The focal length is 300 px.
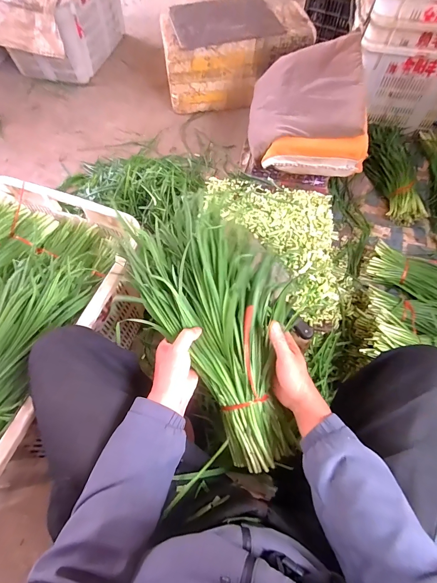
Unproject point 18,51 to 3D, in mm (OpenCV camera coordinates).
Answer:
(-1027, -1237, 1556)

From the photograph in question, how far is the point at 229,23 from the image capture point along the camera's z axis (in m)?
1.215

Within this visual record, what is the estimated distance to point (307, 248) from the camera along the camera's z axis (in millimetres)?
721

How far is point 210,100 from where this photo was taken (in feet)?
4.764

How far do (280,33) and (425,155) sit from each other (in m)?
0.787

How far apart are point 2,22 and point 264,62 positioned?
1179 millimetres

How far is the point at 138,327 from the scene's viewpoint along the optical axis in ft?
3.173

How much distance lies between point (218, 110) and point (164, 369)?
1.444m

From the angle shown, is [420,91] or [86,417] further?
[420,91]

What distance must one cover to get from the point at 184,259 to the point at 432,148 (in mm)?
1294

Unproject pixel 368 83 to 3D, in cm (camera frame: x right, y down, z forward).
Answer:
(57.4, -79.6, 116.0)

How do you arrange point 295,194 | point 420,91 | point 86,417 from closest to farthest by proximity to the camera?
point 86,417 < point 295,194 < point 420,91

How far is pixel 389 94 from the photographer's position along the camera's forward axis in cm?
119.2

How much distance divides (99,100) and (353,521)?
1786 mm

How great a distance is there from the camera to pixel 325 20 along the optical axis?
150.2 cm

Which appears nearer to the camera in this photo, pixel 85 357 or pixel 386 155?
pixel 85 357

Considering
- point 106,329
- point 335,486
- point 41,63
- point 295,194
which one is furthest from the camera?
point 41,63

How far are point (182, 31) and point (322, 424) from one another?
1.566 meters

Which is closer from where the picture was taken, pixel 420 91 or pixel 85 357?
pixel 85 357

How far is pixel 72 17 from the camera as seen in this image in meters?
1.401

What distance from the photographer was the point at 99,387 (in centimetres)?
44.7

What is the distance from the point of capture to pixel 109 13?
1664 mm

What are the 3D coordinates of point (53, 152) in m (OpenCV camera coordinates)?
(-0.743, -0.623, 1.357)
